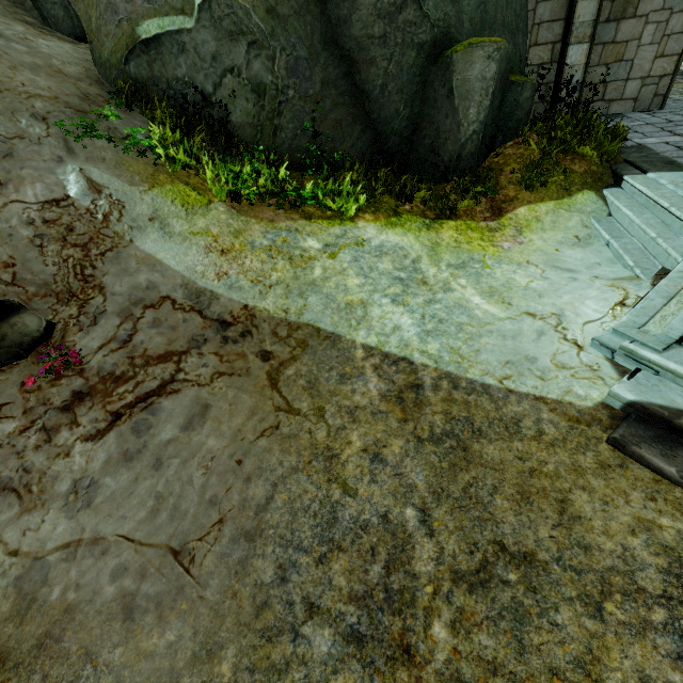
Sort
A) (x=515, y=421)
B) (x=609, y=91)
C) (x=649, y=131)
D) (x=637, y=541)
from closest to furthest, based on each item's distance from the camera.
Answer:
(x=637, y=541) < (x=515, y=421) < (x=649, y=131) < (x=609, y=91)

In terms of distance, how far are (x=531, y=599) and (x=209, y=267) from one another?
519cm

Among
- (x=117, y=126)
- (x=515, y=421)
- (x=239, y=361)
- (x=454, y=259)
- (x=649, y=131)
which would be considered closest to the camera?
(x=515, y=421)

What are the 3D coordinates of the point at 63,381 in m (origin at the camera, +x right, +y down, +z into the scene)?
(-3.19, 0.46, 3.92)

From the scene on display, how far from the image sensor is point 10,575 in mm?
2998

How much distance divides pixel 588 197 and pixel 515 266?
235cm

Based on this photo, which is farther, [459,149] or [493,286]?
[459,149]

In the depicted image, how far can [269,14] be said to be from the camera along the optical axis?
6.09 m

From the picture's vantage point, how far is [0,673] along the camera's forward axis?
2.63 metres

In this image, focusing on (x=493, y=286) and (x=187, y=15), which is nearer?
(x=493, y=286)

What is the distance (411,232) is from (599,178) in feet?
12.1

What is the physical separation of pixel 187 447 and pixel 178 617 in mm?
1459

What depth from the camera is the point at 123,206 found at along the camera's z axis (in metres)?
5.27

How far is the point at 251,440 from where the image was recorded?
3.77 metres

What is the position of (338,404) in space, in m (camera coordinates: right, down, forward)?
(-0.03, 0.74, 3.99)

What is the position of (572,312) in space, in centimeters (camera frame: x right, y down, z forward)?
(299, -38, 442)

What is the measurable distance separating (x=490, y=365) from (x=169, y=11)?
843cm

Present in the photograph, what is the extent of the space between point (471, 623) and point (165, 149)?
769 cm

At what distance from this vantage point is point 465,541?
2.98 m

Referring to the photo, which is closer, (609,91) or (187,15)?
(187,15)

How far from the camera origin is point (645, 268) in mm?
4535

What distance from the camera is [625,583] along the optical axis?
253cm

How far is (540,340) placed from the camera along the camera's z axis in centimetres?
425
